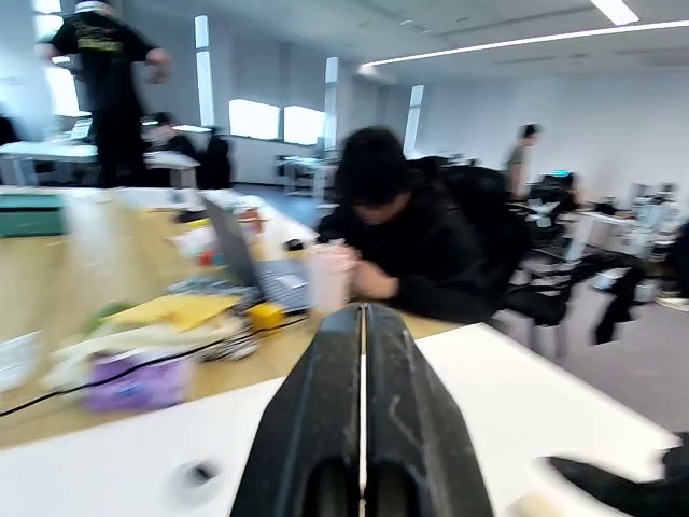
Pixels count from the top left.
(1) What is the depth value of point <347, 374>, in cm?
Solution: Point <347, 374> sits about 6.4 centimeters away.
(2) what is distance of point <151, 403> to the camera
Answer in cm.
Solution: Estimated at 44.8 centimeters.
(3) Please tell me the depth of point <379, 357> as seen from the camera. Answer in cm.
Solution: About 6.8 centimeters.
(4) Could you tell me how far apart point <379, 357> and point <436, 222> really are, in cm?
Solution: Best guess: 85.8 centimeters.
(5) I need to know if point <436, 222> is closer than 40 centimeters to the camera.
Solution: No.
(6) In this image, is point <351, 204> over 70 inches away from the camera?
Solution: No.
